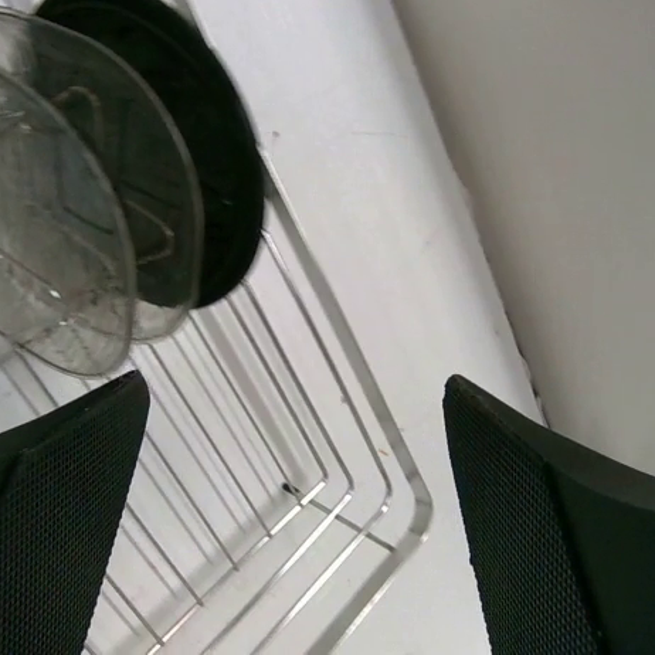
> how much distance between gripper fingers and the black plate @ x=114, y=13
0.170 metres
> Tell me the sideways offset of the dish rack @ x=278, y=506 relative to the end effector.
left: 0.023 metres
> Would the gripper still be short of the dish rack after advancing 0.04 metres in the direction it points? Answer yes or no.
yes
